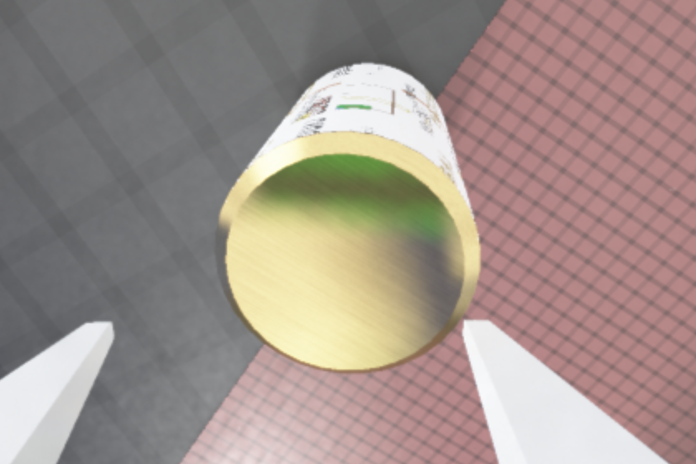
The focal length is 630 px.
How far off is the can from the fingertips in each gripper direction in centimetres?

Right 1.4 centimeters / up 1.6 centimeters / forward 1.7 centimeters.

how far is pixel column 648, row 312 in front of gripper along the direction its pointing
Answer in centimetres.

12.3 centimeters.

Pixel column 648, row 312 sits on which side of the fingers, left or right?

Right.

